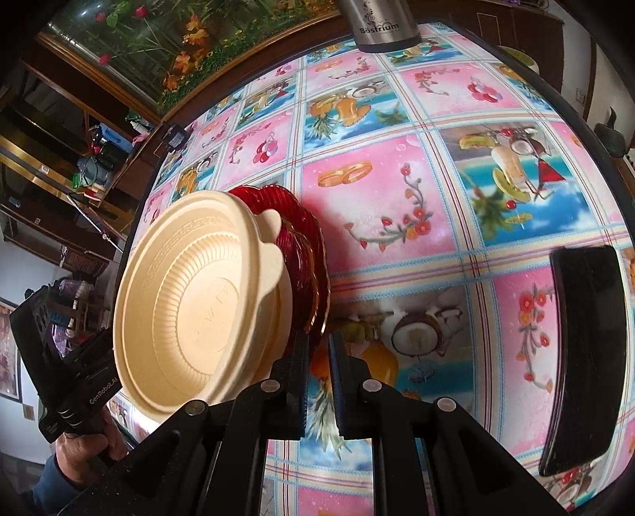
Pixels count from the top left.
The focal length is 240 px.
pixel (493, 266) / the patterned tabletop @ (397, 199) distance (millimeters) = 93
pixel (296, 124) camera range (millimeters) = 285
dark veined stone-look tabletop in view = No
